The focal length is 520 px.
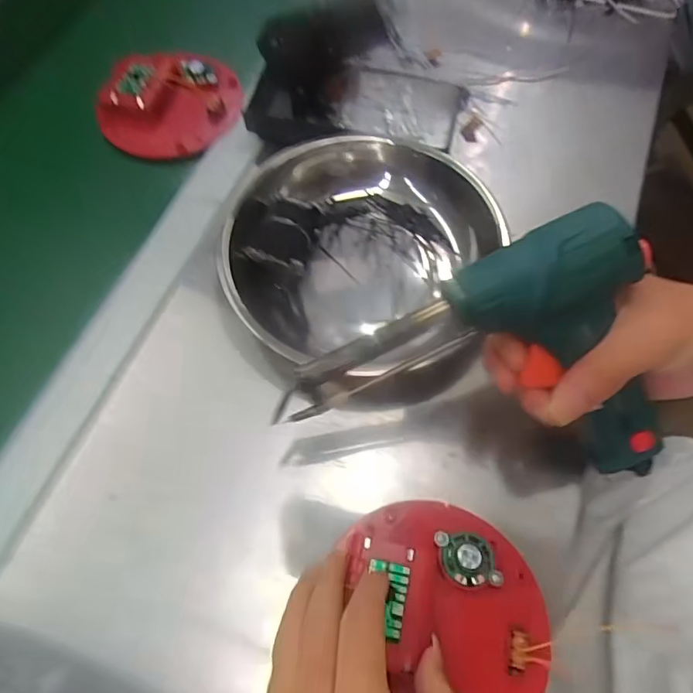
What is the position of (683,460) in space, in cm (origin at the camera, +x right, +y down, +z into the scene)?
(27.4, 9.3, 42.5)

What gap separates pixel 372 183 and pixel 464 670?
31.9 centimetres

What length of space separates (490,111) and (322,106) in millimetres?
146

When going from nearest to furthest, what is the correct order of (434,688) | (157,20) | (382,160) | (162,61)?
(434,688), (382,160), (162,61), (157,20)

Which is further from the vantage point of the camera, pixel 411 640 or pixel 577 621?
pixel 577 621

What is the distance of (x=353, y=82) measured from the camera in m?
0.429

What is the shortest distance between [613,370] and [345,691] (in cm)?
18.2

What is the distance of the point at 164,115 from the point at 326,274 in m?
0.201

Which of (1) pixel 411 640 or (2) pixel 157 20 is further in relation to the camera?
(2) pixel 157 20

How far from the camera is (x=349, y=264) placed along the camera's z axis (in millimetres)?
379

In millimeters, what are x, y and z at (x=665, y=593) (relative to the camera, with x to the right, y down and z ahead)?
(191, 148, 313)

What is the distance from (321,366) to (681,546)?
0.805 ft

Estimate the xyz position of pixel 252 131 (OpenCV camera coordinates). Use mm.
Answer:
(-76, -174, 422)

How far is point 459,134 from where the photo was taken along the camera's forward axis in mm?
435

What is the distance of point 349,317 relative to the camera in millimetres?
366

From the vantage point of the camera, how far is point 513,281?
9.69 inches

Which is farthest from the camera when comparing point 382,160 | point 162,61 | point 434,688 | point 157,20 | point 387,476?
point 157,20

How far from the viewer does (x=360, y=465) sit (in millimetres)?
401

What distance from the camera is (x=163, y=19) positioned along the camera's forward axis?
1.011m

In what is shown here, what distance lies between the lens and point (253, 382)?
15.46 inches

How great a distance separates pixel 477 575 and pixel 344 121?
1.147 ft

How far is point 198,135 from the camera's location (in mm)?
431

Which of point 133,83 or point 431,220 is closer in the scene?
point 431,220
